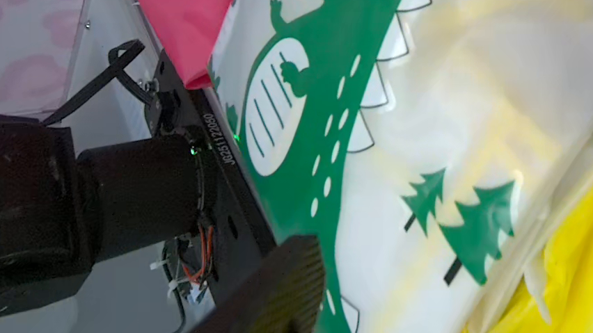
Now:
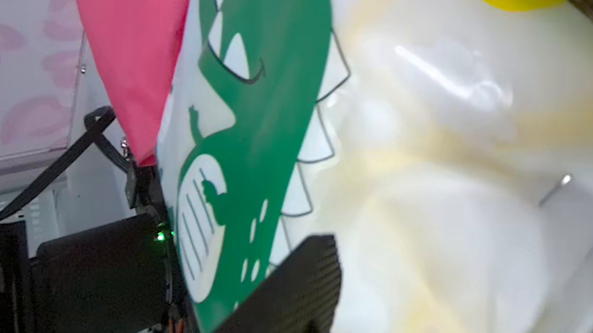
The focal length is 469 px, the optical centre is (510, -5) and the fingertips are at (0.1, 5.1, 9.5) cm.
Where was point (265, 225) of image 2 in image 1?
[356, 77]
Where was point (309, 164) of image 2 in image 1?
[408, 12]
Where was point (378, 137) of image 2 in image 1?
out of view
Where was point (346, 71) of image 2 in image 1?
out of view
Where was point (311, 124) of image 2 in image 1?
out of view
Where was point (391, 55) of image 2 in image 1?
out of view
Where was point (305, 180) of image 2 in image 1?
[403, 27]
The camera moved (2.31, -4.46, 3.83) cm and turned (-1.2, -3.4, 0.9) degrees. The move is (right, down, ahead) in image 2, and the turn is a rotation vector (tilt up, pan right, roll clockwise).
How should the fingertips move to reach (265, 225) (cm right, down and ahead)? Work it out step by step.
Same point in image 1: (356, 77)
Lens distortion: small
Without the rotation = (356, 77) rotated by (1.2, 3.4, -0.9) degrees = (388, 68)
Parallax in y = 68 - 225 = -157 px
Pixels from centre = 68 - (-5) = 73 px
Depth = (focal length · move down - pixels from centre · move ahead) / parallax = (469 · (-4.46) - 73 · 3.83) / (-157) = (-2091.74 - 279.59) / (-157) = -2371.33 / (-157) = 15.1 cm
Right of the camera ≈ -7.9 cm
Down from the camera ≈ 6.9 cm
Offset = (right, down, depth) - fingertips = (-7.9, 6.9, 15.1) - (0.1, 5.1, 9.5) = (-8.0, 1.8, 5.6) cm
If I closed now, would that point be between the fingertips? no
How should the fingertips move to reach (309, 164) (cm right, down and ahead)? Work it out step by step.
Same point in image 1: (408, 12)
Lens distortion: small
Without the rotation = (408, 12) rotated by (1.2, 3.4, -0.9) degrees = (437, 3)
Parallax in y = 3 - 164 = -161 px
Pixels from centre = 3 - (-5) = 8 px
Depth = (focal length · move down - pixels from centre · move ahead) / parallax = (469 · (-4.46) - 8 · 3.83) / (-161) = (-2091.74 - 30.64) / (-161) = -2122.38 / (-161) = 13.2 cm
Right of the camera ≈ -5.7 cm
Down from the camera ≈ 4.4 cm
Offset = (right, down, depth) - fingertips = (-5.7, 4.4, 13.2) - (0.1, 5.1, 9.5) = (-5.8, -0.7, 3.7) cm
If I closed now, would that point be between the fingertips? no
